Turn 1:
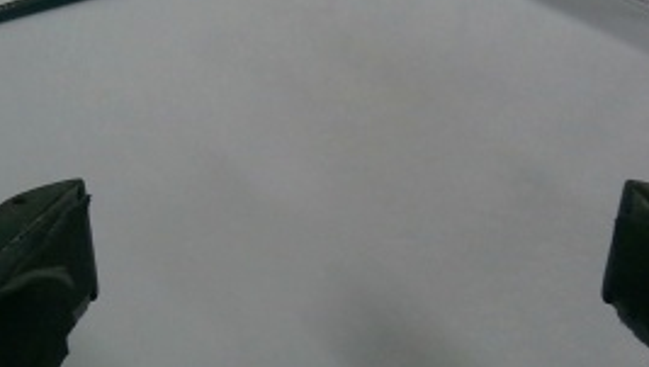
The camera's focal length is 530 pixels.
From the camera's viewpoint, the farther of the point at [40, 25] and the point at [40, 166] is the point at [40, 25].
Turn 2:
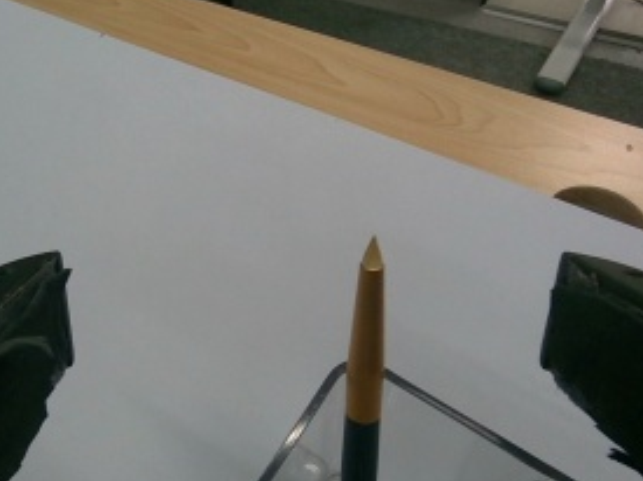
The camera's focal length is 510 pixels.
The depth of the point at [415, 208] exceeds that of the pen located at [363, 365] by seventeen centimetres.
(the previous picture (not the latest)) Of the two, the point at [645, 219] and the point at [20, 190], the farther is the point at [20, 190].
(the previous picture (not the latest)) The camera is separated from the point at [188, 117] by nineteen centimetres.
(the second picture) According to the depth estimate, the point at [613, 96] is one hundred thirty-two centimetres from the camera.
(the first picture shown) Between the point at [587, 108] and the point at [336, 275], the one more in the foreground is the point at [336, 275].
